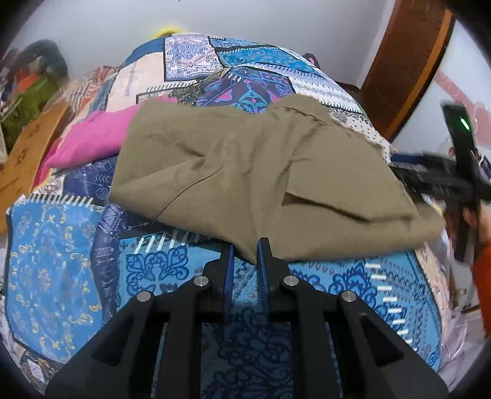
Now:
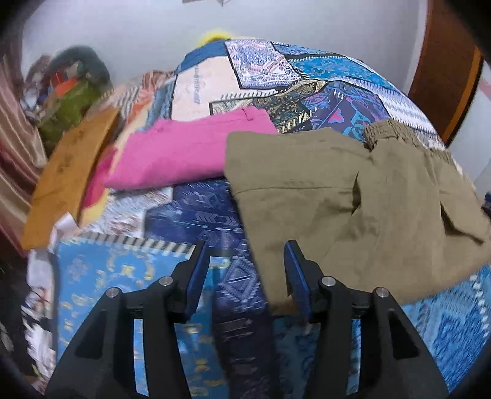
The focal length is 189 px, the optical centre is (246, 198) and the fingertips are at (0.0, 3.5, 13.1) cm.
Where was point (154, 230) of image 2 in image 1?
[69, 188]
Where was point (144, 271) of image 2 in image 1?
[60, 217]
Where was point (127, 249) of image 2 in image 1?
[53, 204]
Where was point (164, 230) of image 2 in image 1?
[75, 188]
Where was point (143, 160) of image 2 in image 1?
[75, 144]
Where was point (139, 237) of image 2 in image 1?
[60, 194]
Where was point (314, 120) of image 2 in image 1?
[200, 100]
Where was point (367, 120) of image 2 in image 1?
[259, 96]
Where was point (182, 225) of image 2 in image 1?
[86, 184]
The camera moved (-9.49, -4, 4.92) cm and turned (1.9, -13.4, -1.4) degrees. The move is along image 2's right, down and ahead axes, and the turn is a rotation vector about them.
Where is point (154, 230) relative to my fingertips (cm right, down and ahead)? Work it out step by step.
In image 1: (69, 188)
Lens distortion: too large to triangulate
Depth by eye ≈ 15.5 cm
Right of the camera ≈ -8.4 cm
Down from the camera ≈ 2.9 cm
Offset = (right, down, depth) - fingertips = (-8.4, 2.9, 15.5) - (0.0, 3.5, 13.1) = (-8.4, -0.6, 2.4) cm
Between the fingers? no
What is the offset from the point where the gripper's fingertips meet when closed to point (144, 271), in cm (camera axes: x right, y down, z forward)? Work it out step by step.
In image 1: (60, 217)
Lens distortion: too large to triangulate
Depth by eye ≈ 13.8 cm
Right of the camera ≈ -8.9 cm
Down from the camera ≈ 6.3 cm
Offset = (right, down, depth) - fingertips = (-8.9, 6.3, 13.8) - (0.0, 3.5, 13.1) = (-8.9, 2.8, 0.7) cm
Between the fingers? no
